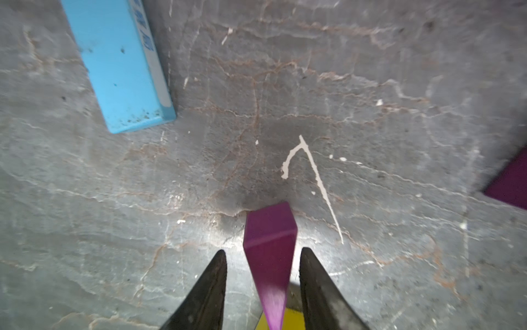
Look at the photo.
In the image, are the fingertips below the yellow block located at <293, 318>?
no
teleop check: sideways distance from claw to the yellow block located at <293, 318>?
0.020 m to the right
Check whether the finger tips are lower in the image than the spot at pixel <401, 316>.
no
